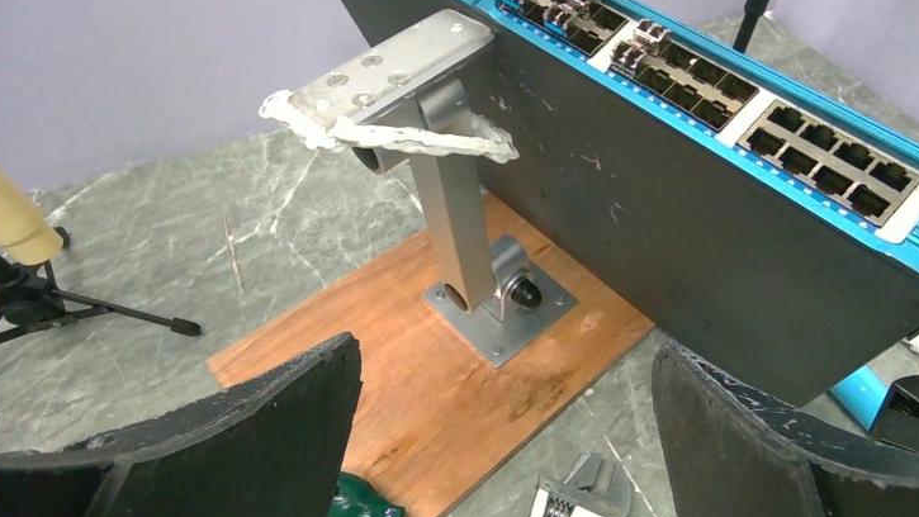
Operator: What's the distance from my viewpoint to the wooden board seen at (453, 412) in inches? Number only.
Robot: 16.7
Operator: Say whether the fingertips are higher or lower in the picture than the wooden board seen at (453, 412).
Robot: higher
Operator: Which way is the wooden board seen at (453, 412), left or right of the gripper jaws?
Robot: left
